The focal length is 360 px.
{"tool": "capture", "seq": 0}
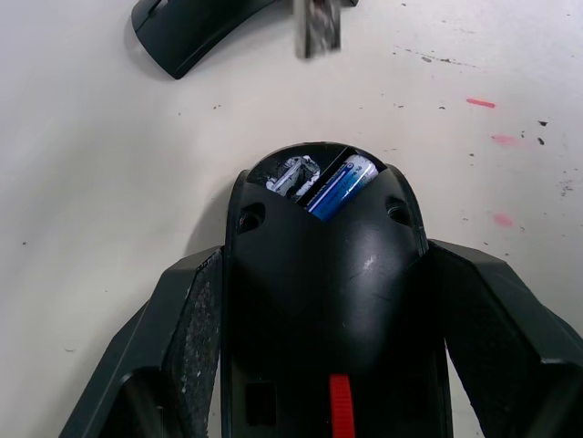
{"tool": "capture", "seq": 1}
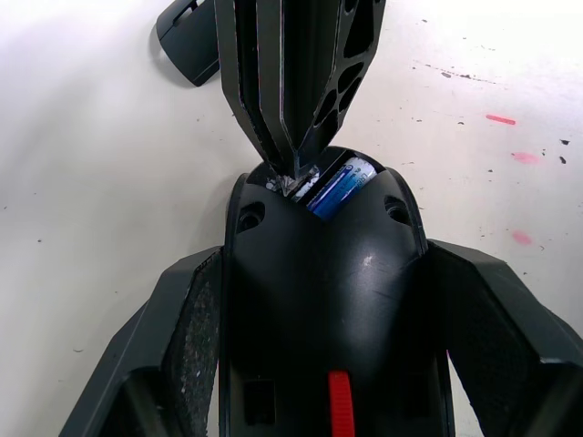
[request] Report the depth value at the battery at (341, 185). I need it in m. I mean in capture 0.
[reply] About 0.103 m.
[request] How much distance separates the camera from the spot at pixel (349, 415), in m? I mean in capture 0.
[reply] About 0.070 m.
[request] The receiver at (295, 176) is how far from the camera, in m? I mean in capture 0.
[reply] About 0.107 m.
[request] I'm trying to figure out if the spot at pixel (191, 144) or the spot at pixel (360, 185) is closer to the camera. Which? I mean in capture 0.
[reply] The spot at pixel (360, 185).
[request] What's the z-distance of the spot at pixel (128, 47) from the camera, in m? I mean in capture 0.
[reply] About 0.180 m.
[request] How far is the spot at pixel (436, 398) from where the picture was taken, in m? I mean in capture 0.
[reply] About 0.078 m.
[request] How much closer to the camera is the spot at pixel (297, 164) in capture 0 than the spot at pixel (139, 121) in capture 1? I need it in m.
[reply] 0.052 m.
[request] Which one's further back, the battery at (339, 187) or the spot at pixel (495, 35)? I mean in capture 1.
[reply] The spot at pixel (495, 35).
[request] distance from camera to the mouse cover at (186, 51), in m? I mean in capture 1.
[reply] About 0.170 m.
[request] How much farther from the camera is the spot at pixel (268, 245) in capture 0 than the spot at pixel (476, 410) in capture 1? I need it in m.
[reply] 0.024 m.
